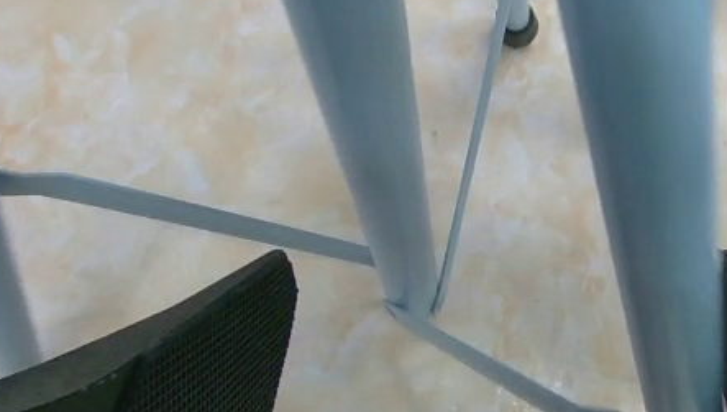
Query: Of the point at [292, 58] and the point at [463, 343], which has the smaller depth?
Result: The point at [463, 343].
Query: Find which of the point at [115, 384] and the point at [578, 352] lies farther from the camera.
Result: The point at [578, 352].
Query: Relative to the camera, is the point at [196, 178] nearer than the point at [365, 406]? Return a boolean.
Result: False
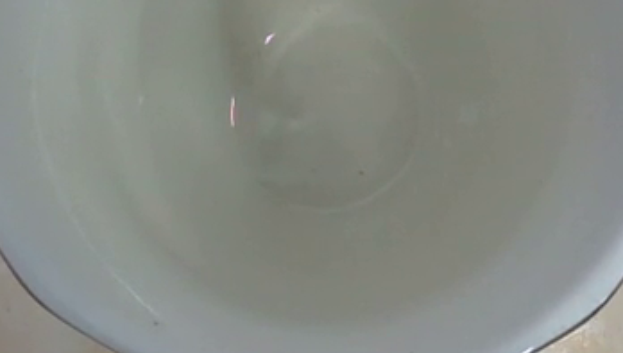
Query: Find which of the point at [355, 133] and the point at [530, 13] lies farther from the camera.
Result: The point at [355, 133].
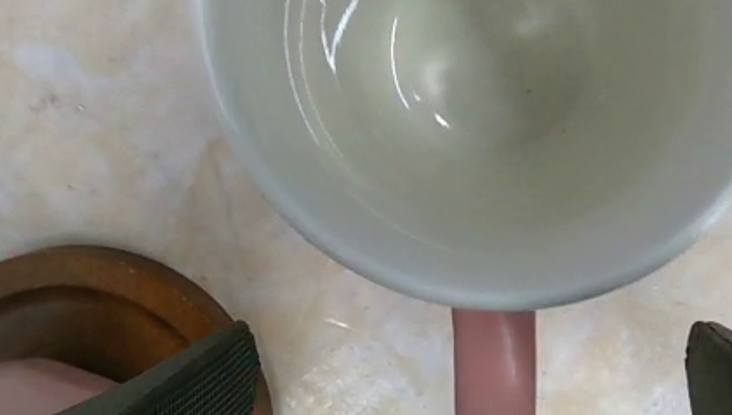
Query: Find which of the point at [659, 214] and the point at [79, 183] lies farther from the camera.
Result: The point at [79, 183].
